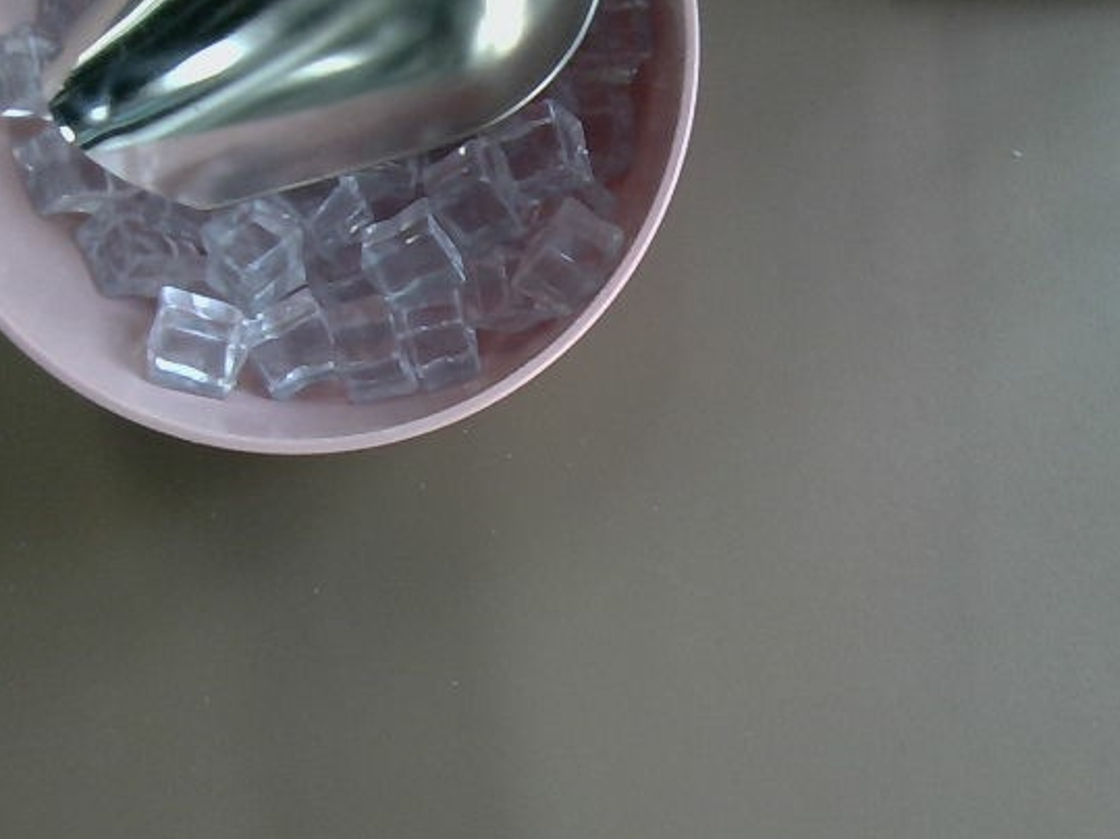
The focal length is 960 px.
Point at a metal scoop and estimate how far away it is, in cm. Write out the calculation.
Pixel: (318, 65)
Endpoints: (44, 95), (537, 95)
Apparent size = 537 - 44 = 493 px
Actual size ~ 13.0 cm
Distance = focal length * actual size / apparent size = 960 * 13.0 / 493 = 25.3 cm
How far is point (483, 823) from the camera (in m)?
0.34
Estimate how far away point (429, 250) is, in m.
0.28
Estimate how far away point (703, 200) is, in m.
0.33
